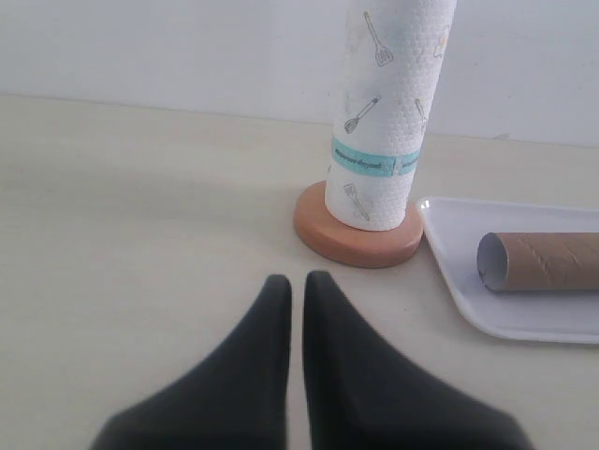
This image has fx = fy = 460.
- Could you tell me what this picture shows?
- A patterned paper towel roll stands on a round brown base beside a white tray with a brown cardboard tube on it, with dark gripper fingers in the foreground.
- what is distance of the roll seen at column 384, row 102 to the camera
No need to be exact. Tell me briefly.
- 34 centimetres from the camera.
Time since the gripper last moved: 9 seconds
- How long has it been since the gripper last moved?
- It has been 9 seconds since the gripper last moved.
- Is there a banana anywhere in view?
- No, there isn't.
- What's the depth of the holder seen at column 356, row 238 in this frame? No need to be exact. Tell me briefly.
- About 41 centimetres from the camera.
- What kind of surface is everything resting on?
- A plain, light beige surface.
